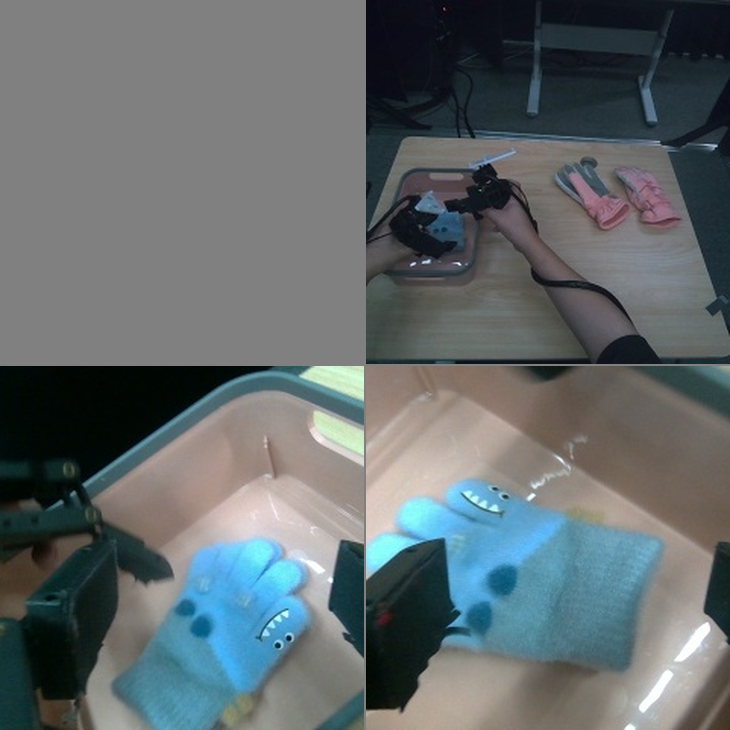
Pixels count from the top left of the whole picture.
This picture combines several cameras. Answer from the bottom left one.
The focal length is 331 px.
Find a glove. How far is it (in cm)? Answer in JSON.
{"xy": [227, 632], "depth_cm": 19.1}
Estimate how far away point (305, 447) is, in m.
0.23
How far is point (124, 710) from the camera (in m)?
0.21
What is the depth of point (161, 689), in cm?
17.5
